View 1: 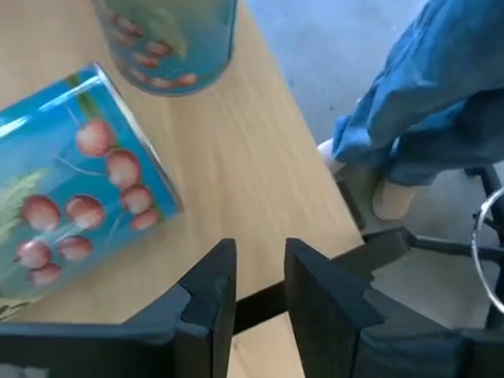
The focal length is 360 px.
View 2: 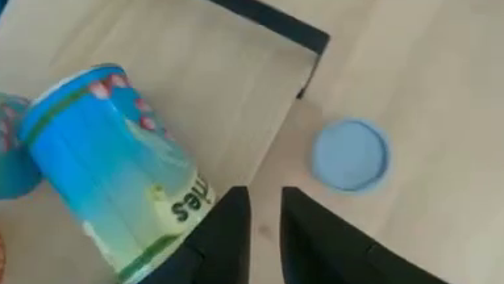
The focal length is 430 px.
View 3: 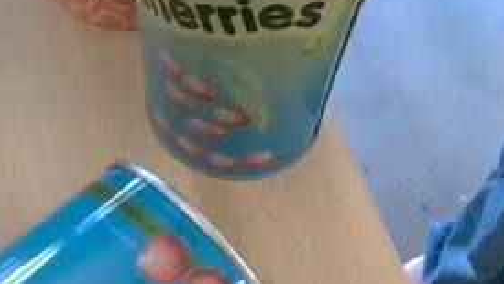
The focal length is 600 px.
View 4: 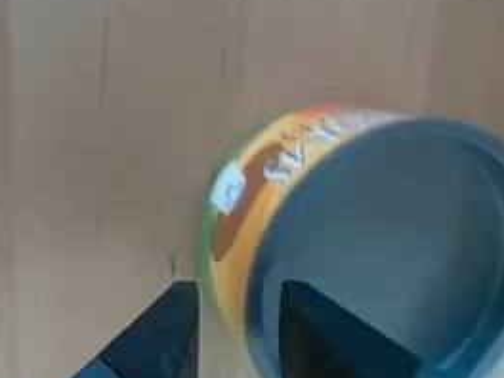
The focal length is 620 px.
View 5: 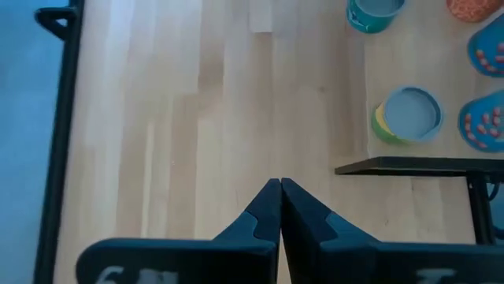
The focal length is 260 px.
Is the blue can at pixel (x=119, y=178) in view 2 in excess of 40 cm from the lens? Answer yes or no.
No.

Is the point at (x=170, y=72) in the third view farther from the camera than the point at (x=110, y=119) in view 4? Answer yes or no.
Yes.

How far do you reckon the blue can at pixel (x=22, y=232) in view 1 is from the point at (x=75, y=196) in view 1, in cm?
2.0 cm.

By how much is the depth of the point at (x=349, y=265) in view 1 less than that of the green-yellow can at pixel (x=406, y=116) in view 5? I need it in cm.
13.7 cm.

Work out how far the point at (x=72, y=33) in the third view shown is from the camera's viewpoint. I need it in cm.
24.5 cm.

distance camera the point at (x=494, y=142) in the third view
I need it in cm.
135.8 cm.

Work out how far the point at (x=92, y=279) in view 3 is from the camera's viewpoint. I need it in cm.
13.3 cm.

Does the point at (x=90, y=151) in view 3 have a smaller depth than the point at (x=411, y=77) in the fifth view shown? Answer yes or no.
Yes.

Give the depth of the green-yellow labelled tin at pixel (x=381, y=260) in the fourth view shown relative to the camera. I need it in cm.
14.0 cm.

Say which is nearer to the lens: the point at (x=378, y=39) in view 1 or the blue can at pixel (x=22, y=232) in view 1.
The blue can at pixel (x=22, y=232) in view 1.

